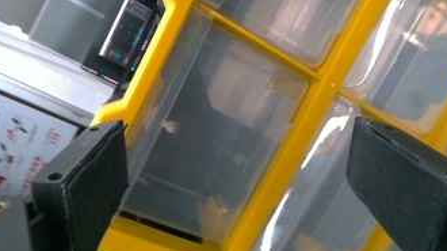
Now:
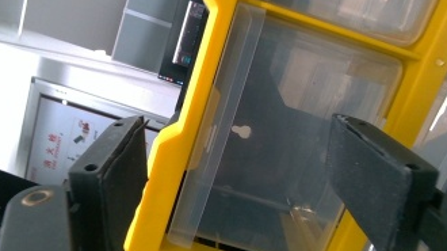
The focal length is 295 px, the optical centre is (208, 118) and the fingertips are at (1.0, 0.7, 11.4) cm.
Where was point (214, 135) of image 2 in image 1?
[153, 117]
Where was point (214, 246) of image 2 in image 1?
[136, 220]
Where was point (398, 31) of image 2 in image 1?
[309, 56]
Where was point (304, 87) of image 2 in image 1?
[230, 92]
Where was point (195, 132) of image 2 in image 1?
[137, 111]
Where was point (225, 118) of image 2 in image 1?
[164, 105]
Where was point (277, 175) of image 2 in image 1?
[196, 169]
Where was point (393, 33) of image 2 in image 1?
[305, 57]
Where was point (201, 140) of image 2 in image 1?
[140, 119]
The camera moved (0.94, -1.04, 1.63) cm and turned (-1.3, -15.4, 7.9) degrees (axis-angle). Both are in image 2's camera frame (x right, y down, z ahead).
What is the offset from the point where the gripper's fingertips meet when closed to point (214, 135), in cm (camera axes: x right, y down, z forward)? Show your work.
Match in image 1: (153, 117)
Lens distortion: small
Without the rotation = (153, 117) rotated by (1.3, 15.4, -7.9) degrees = (233, 112)
Disparity in y = 112 - 135 = -23 px
Pixels from centre = 112 - 118 = -6 px
Depth = (focal length * move down - pixels from centre * move ahead) / disparity = (295 * (-1.04) - (-6) * 1.63) / (-23) = (-306.8 - (-9.78)) / (-23) = -297.02 / (-23) = 12.9 cm
Right of the camera = (x - centre x) * depth / focal length = (214 - 208) * 12.9 / 295 = 0.3 cm
Down from the camera = (y - centre y) * depth / focal length = (135 - 118) * 12.9 / 295 = 0.7 cm
Offset = (right, down, depth) - fingertips = (0.3, 0.7, 12.9) - (1.0, 0.7, 11.4) = (-0.7, 0.0, 1.5) cm
Between the fingers? maybe
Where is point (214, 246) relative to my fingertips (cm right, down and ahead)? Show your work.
Match in image 1: (136, 220)
Lens distortion: small
Without the rotation = (136, 220) rotated by (1.3, 15.4, -7.9) degrees = (230, 214)
Disparity in y = 214 - 246 = -32 px
Pixels from centre = 214 - 118 = 96 px
Depth = (focal length * move down - pixels from centre * move ahead) / disparity = (295 * (-1.04) - 96 * 1.63) / (-32) = (-306.8 - 156.48) / (-32) = -463.28 / (-32) = 14.5 cm
Right of the camera = (x - centre x) * depth / focal length = (214 - 208) * 14.5 / 295 = 0.3 cm
Down from the camera = (y - centre y) * depth / focal length = (246 - 118) * 14.5 / 295 = 6.3 cm
Offset = (right, down, depth) - fingertips = (0.3, 6.3, 14.5) - (1.0, 0.7, 11.4) = (-0.7, 5.6, 3.1) cm
Between the fingers? no
